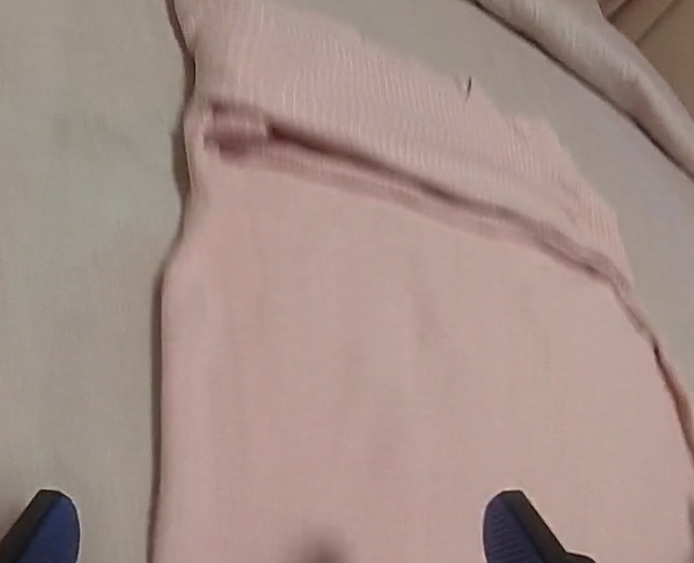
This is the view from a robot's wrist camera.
Estimate depth: point (476,422). Use centimetres. No need to be exact. 20
Estimate depth: point (283,499). Use centimetres. No need to be exact. 14
Estimate depth: point (230,463). Use centimetres. No need to be exact. 14
Estimate depth: point (528,223). Use centimetres. No need to be exact. 32
Estimate depth: point (487,89). Use centimetres. No need to be exact. 45
